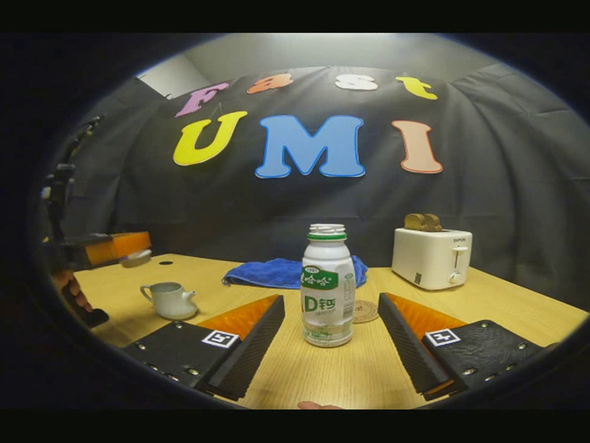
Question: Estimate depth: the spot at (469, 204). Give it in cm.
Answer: 56.0 cm

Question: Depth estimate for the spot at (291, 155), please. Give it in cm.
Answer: 69.7 cm

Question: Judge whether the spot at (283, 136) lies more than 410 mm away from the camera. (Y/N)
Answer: Y

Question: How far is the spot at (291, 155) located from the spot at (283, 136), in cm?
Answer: 9.9 cm

